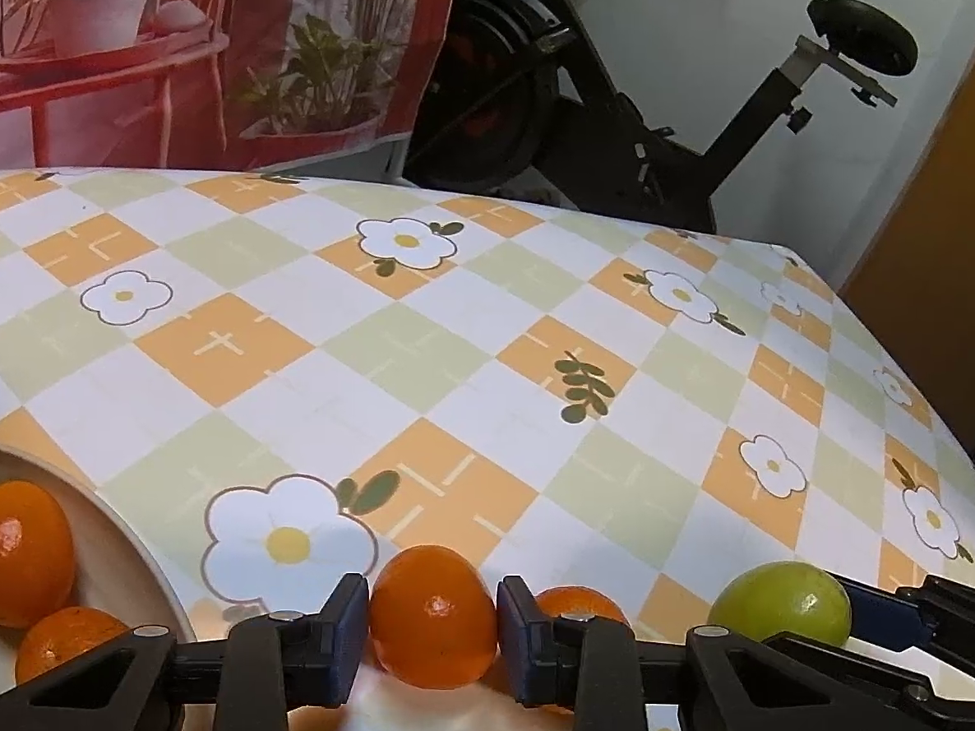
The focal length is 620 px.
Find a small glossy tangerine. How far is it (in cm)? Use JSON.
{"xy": [434, 617], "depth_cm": 14.2}
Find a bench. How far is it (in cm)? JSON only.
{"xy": [294, 350], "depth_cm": 25.2}
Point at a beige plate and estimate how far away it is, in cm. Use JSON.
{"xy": [130, 539], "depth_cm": 14.8}
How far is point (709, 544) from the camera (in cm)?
23.2
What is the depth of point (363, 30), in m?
0.88
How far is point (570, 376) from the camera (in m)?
0.28
